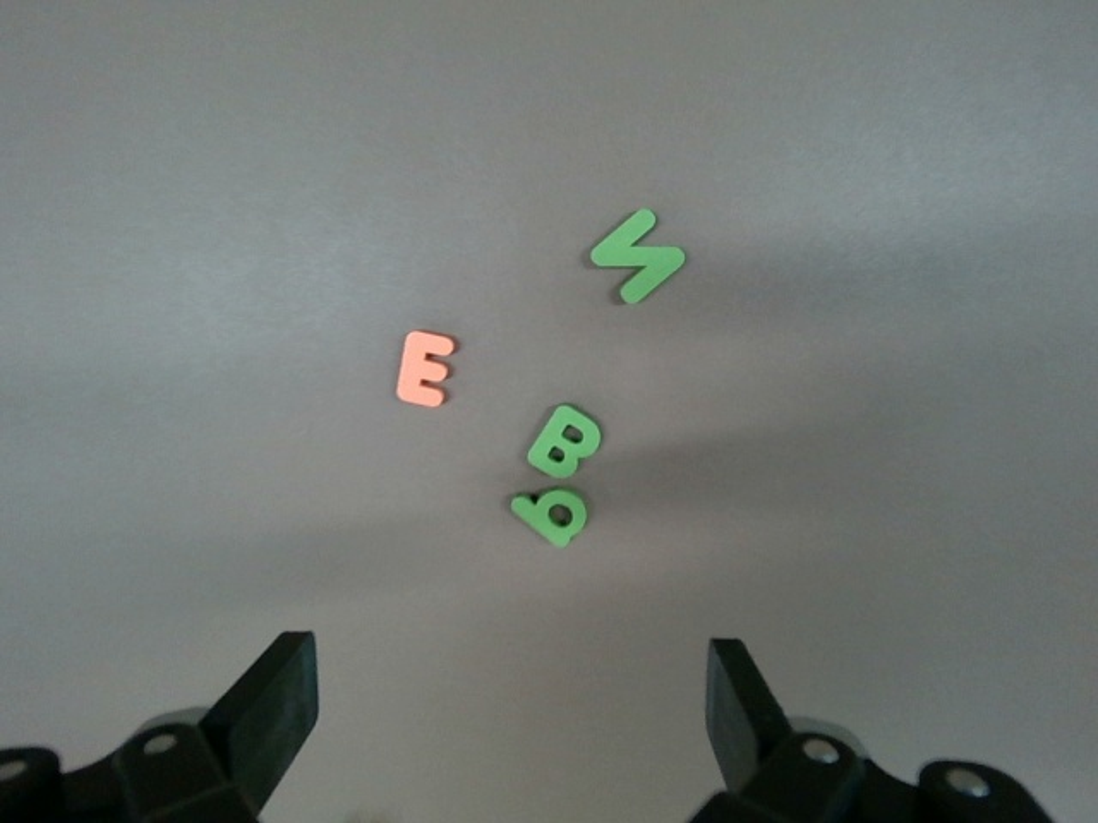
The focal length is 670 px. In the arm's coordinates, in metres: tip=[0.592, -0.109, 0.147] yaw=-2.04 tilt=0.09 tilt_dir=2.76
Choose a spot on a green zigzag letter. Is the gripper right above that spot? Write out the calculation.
Green zigzag letter: at (620, 252)
Where the gripper would land: (529, 499)
Offset right in the picture ≈ 0.042 m
Offset up in the picture ≈ 0.109 m
Picture right, in the arm's axes = (cos(yaw), sin(yaw)) = (cos(-2.04), sin(-2.04)) = (-0.452, -0.892)
Picture up, in the arm's axes = (-sin(yaw), cos(yaw)) = (0.892, -0.452)
Move = offset right · picture right + offset up · picture up = 0.042 · (-0.452, -0.892) + 0.109 · (0.892, -0.452) = (0.078, -0.087) m
New position = tip + move = (0.592, -0.109) + (0.078, -0.087) = (0.670, -0.196) m
Length of the move = √(0.078² + (-0.087)²) = 0.117 m
Lined up (within 0.02 m)? 0.117 ≥ 0.02, so no
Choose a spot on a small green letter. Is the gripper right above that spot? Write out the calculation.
Small green letter: at (555, 513)
Where the gripper would land: (529, 499)
Offset right in the picture ≈ 0.011 m
Offset up in the picture ≈ -0.009 m
Picture right, in the arm's axes = (cos(yaw), sin(yaw)) = (cos(-2.04), sin(-2.04)) = (-0.452, -0.892)
Picture up, in the arm's axes = (-sin(yaw), cos(yaw)) = (0.892, -0.452)
Move = offset right · picture right + offset up · picture up = 0.011 · (-0.452, -0.892) + (-0.009) · (0.892, -0.452) = (-0.013, -0.006) m
New position = tip + move = (0.592, -0.109) + (-0.013, -0.006) = (0.579, -0.115) m
Length of the move = √((-0.013)² + (-0.006)²) = 0.014 m
Lined up (within 0.02 m)? 0.014 < 0.02, so yes
